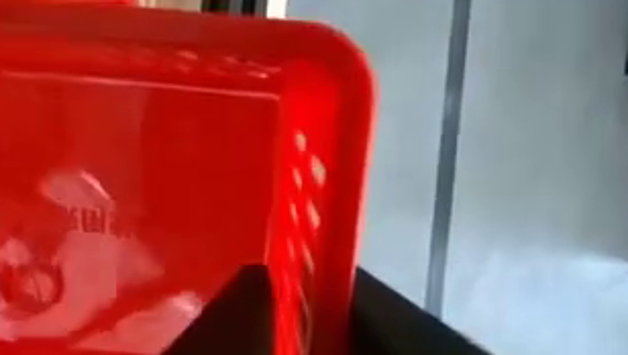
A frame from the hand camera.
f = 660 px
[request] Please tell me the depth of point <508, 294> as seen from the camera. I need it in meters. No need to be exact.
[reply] About 2.01 meters
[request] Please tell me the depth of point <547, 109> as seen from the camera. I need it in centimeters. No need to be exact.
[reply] About 206 centimeters
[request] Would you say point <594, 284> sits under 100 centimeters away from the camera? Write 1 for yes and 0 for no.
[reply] 0
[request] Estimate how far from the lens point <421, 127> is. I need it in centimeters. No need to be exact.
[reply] About 169 centimeters
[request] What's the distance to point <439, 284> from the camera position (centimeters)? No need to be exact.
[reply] About 178 centimeters
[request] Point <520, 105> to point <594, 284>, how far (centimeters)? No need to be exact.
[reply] About 76 centimeters
